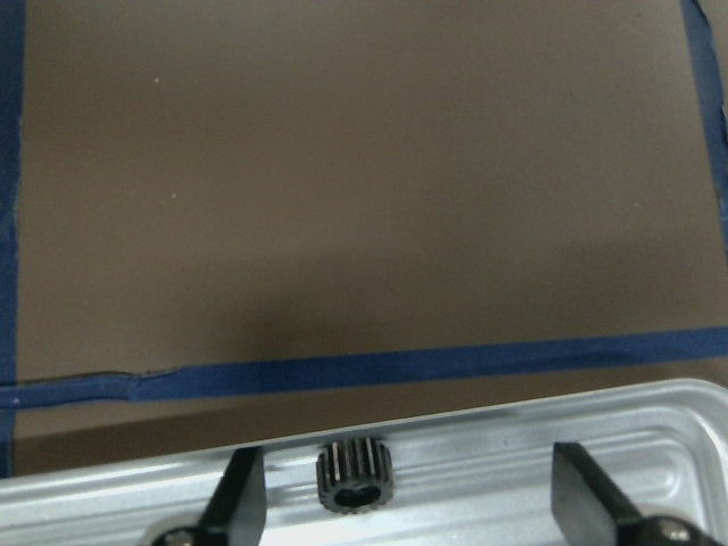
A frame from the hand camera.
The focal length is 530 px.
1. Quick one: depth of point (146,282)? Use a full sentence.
Point (146,282) has a depth from the camera of 0.171 meters.
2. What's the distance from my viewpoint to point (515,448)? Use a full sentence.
Relative to the camera, point (515,448) sits at a depth of 0.163 meters.
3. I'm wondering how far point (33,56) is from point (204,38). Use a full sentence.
Between point (204,38) and point (33,56), the distance is 0.059 meters.
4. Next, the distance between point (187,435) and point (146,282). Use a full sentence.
The direct distance between point (187,435) and point (146,282) works out to 0.050 meters.
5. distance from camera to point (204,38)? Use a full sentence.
The distance between the camera and point (204,38) comes out to 0.186 meters.
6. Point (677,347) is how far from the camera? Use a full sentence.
Seen from the camera, point (677,347) lies at a depth of 0.175 meters.
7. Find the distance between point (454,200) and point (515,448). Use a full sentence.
From point (454,200) to point (515,448) it is 0.082 meters.
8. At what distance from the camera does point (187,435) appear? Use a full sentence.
From the viewpoint of this photo, point (187,435) is 0.163 meters away.
